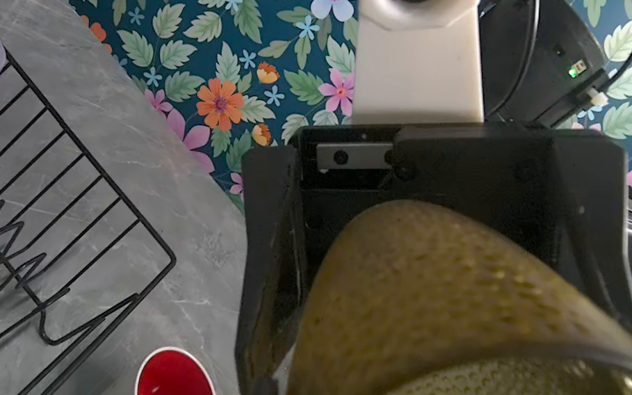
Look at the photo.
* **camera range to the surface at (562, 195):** 15 centimeters
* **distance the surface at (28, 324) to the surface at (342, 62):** 54 centimeters
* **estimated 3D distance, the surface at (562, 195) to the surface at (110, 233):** 51 centimeters
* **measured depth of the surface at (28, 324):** 42 centimeters
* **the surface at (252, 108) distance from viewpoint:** 80 centimeters
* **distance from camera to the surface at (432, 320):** 7 centimeters
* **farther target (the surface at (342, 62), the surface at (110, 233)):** the surface at (342, 62)
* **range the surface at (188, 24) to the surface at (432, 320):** 79 centimeters
